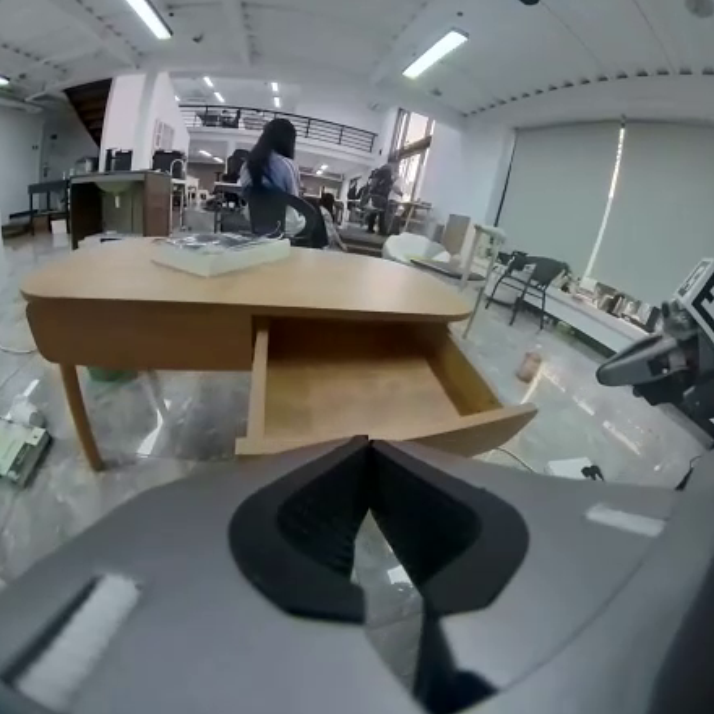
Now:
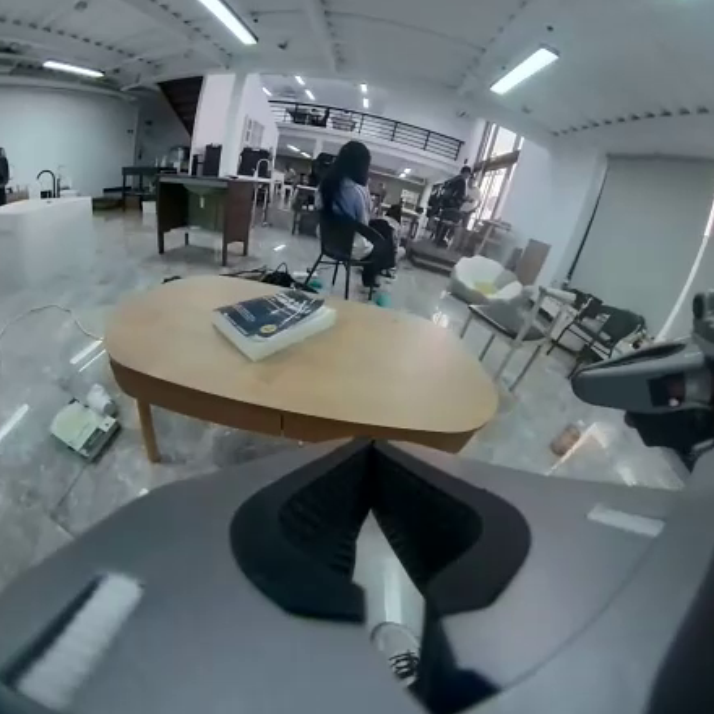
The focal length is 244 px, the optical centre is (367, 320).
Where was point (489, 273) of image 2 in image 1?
[418, 247]
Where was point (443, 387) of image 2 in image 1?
[416, 291]
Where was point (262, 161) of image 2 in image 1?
[175, 162]
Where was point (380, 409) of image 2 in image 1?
[364, 301]
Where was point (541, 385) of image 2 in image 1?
[489, 332]
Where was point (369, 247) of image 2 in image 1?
[301, 222]
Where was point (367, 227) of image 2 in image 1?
[299, 199]
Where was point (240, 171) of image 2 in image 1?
[155, 170]
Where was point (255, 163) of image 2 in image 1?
[168, 164]
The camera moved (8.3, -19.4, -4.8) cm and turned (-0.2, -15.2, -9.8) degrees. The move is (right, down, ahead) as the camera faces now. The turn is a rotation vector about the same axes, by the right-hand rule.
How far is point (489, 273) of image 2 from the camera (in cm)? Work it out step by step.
Match in image 1: (418, 247)
Lens distortion: too large to triangulate
Depth by eye ~ 302.3 cm
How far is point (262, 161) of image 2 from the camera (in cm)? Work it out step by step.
Match in image 1: (175, 162)
Lens distortion: too large to triangulate
Depth by eye ~ 361.4 cm
